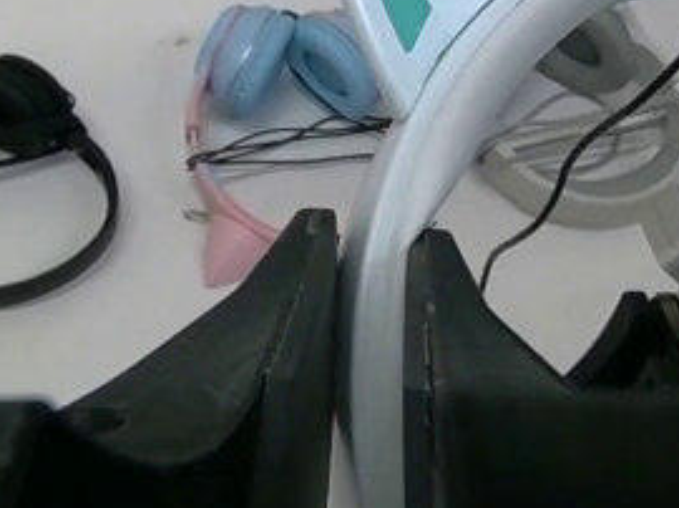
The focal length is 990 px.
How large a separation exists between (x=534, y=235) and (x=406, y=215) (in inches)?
24.60

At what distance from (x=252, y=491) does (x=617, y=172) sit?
0.739 metres

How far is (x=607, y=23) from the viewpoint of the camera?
29.93 inches

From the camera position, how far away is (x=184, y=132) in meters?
0.734

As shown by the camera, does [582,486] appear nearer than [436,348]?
Yes

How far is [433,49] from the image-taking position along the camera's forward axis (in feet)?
0.471

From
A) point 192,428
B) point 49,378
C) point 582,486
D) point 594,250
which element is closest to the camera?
point 582,486

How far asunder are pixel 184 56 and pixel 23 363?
10.80 inches

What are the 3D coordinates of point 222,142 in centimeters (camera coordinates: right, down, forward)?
(-8.4, -8.3, 72.8)

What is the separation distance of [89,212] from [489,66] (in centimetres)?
57.3

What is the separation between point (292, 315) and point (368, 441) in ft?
0.095

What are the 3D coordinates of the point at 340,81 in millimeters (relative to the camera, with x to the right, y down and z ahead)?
(2, -127, 721)

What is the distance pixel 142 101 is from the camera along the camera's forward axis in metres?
0.741

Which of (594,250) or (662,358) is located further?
(594,250)

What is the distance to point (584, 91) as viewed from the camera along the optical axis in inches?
32.37

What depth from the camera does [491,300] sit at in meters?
0.707

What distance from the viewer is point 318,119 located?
758mm

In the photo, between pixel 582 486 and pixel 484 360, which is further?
pixel 484 360

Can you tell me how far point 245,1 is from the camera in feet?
2.679

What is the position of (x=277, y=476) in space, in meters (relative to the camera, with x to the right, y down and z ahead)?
(-0.005, 0.019, 0.088)

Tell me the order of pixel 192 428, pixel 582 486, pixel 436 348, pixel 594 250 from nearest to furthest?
pixel 582 486
pixel 192 428
pixel 436 348
pixel 594 250

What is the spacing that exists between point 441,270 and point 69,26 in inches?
27.74

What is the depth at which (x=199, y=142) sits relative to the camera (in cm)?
70.4
